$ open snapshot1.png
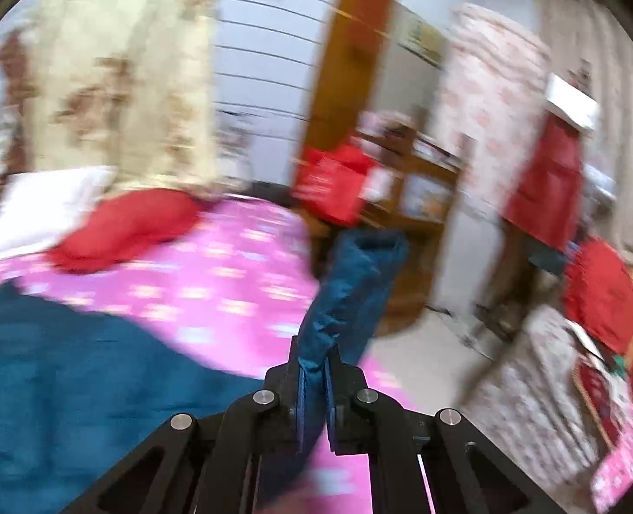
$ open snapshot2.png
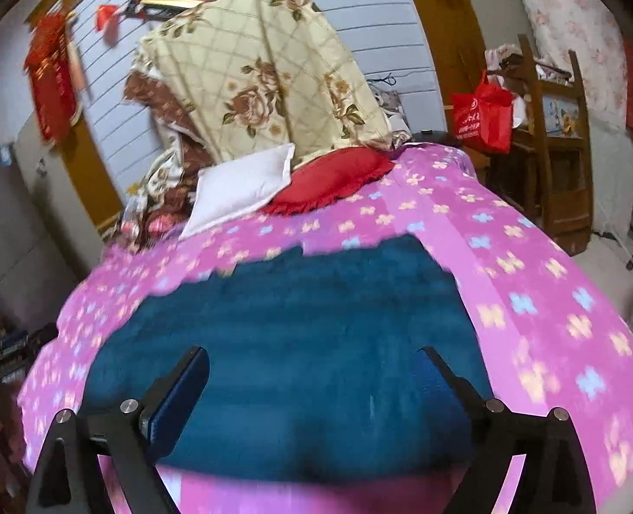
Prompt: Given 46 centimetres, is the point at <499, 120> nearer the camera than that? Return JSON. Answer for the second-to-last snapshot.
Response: {"answer": false}

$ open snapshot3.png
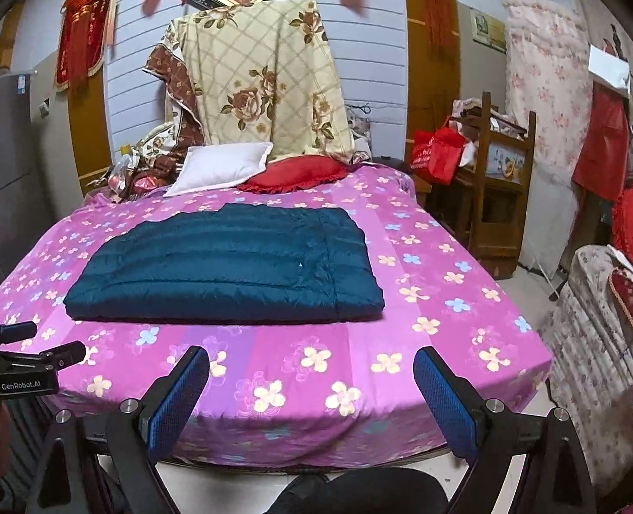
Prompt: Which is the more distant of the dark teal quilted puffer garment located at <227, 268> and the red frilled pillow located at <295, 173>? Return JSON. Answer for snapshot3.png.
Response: {"answer": "red frilled pillow"}

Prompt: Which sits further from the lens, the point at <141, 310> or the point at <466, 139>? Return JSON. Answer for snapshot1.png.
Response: {"answer": "point at <466, 139>"}

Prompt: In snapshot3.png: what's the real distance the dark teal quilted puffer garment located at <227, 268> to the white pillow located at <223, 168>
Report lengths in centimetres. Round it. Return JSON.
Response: {"answer_cm": 78}

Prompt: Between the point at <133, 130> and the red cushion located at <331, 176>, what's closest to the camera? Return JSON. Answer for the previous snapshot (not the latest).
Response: {"answer": "red cushion located at <331, 176>"}

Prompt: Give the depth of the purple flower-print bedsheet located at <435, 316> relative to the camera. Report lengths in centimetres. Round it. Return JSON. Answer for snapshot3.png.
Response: {"answer_cm": 38}

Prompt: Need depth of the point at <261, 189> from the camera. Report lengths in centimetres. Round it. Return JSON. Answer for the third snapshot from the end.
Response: {"answer_cm": 107}

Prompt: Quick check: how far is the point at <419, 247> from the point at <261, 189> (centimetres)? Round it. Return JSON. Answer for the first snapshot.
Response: {"answer_cm": 74}

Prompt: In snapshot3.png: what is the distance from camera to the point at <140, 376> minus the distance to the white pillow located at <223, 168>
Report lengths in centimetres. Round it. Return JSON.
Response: {"answer_cm": -73}

